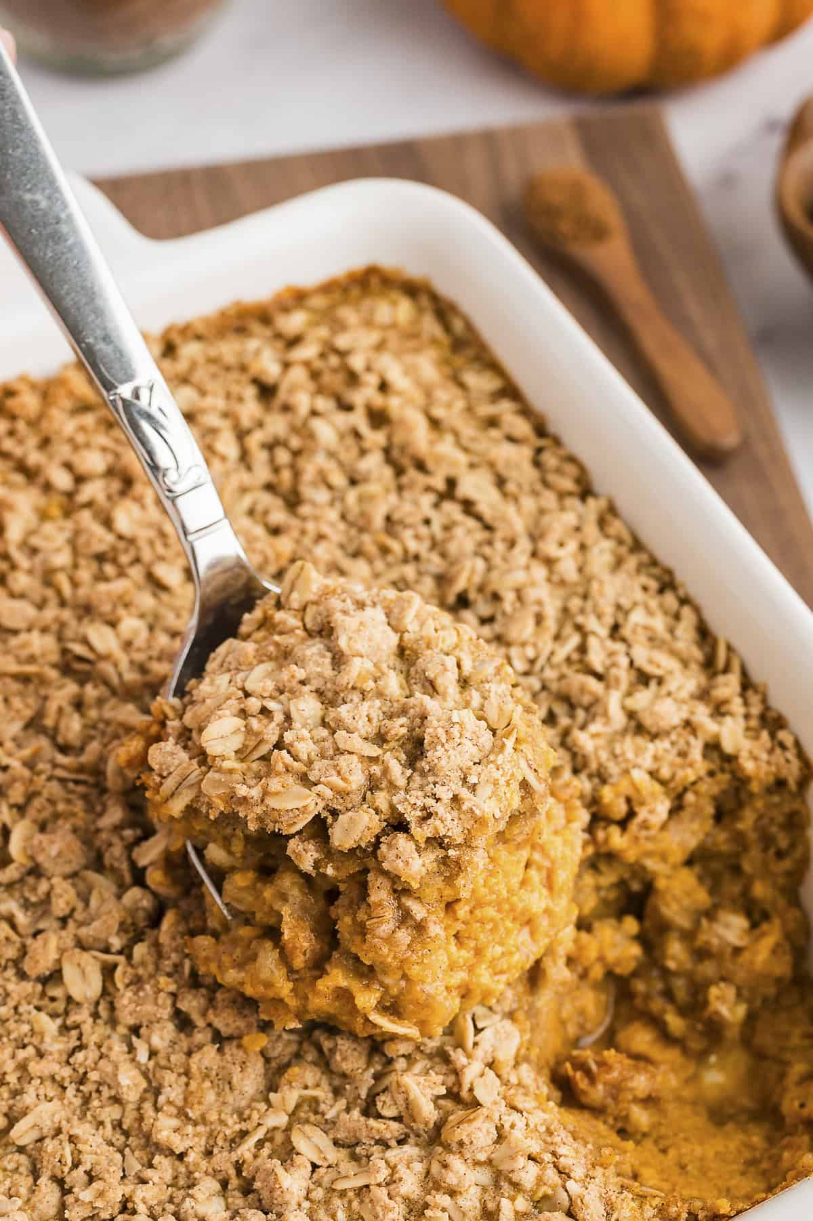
[INFO] the small wooden spoon seen at (622, 281) z-depth: 49.2 cm.
[INFO] d(the spoon handle seen at (671, 360), the spot at (218, 1027)): 19.4 cm.
[INFO] direct distance the small wooden spoon seen at (622, 281)–the spot at (690, 908): 16.1 cm.
[INFO] depth to the spoon handle seen at (671, 360): 48.2 cm.
